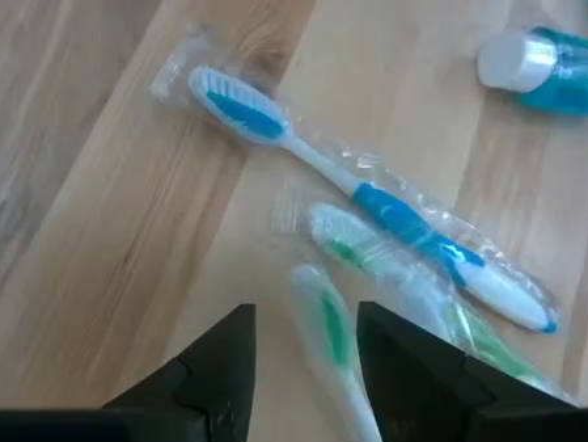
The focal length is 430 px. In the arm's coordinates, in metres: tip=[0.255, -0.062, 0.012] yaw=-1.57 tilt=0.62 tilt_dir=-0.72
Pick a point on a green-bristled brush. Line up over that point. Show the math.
Green-bristled brush: pixel (329, 327)
Spot straight below the gripper: (268, 309)
Error right in the image ≈ 0.023 m
Error up in the image ≈ -0.007 m
Image right, in the arm's axes = (cos(yaw), sin(yaw)) = (cos(-1.57), sin(-1.57)) = (0.001, -1.000)
Image up, in the arm's axes = (-sin(yaw), cos(yaw)) = (1.000, 0.001)
Move = error right · image right + error up · image up = 0.023 · (0.001, -1.000) + (-0.007) · (1.000, 0.001) = (-0.007, -0.023) m
New position = tip + move = (0.255, -0.062) + (-0.007, -0.023) = (0.248, -0.085) m
Length of the move = √((-0.007)² + (-0.023)²) = 0.024 m
Already lined up (within 0.02 m)? 0.024 ≥ 0.02, so no
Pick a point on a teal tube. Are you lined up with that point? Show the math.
Teal tube: pixel (565, 72)
Spot straight below the gripper: (268, 309)
Error right in the image ≈ 0.129 m
Error up in the image ≈ 0.097 m
Image right, in the arm's axes = (cos(yaw), sin(yaw)) = (cos(-1.57), sin(-1.57)) = (0.001, -1.000)
Image up, in the arm's axes = (-sin(yaw), cos(yaw)) = (1.000, 0.001)
Move = error right · image right + error up · image up = 0.129 · (0.001, -1.000) + 0.097 · (1.000, 0.001) = (0.097, -0.129) m
New position = tip + move = (0.255, -0.062) + (0.097, -0.129) = (0.352, -0.191) m
Length of the move = √(0.097² + (-0.129)²) = 0.161 m
Lined up (within 0.02 m)? 0.161 ≥ 0.02, so no
